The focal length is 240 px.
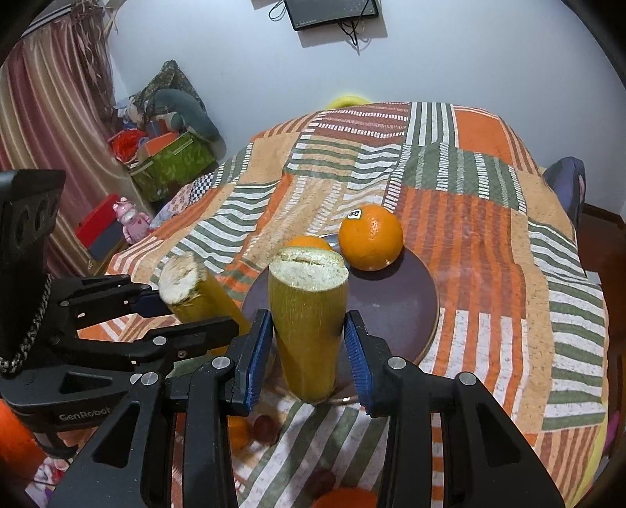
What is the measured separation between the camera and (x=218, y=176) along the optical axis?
0.516m

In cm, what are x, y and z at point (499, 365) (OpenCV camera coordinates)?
(15.8, 8.7, 13.6)

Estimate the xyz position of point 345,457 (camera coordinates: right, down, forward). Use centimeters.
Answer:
(2.9, 14.5, 13.2)

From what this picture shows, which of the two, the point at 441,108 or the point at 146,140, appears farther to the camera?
the point at 146,140

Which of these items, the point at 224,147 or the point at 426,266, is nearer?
the point at 426,266

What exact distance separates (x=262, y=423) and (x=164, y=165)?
1463 millimetres

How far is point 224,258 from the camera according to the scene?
34.8 cm

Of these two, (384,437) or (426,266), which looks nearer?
(384,437)

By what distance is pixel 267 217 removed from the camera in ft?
1.220

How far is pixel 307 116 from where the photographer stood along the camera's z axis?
1.585 feet

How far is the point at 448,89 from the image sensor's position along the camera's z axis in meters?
0.760

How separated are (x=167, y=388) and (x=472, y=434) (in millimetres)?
96

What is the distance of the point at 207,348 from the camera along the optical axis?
0.114 metres

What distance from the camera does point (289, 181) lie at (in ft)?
1.319

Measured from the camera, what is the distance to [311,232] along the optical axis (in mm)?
334

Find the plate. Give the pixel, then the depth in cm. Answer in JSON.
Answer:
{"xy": [395, 309], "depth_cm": 20.8}

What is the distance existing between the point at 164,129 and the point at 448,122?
152.3 centimetres

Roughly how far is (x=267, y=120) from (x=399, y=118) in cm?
105.6
